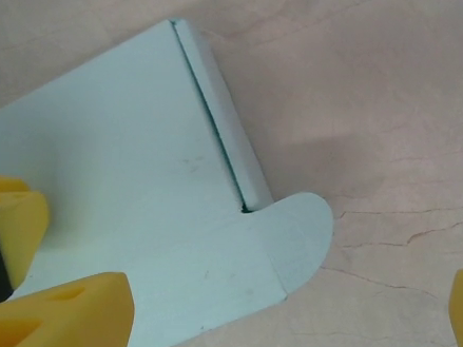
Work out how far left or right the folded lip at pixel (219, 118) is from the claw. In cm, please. Left by 3.1 centimetres.
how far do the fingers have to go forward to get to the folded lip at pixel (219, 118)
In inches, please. 4.2 inches.
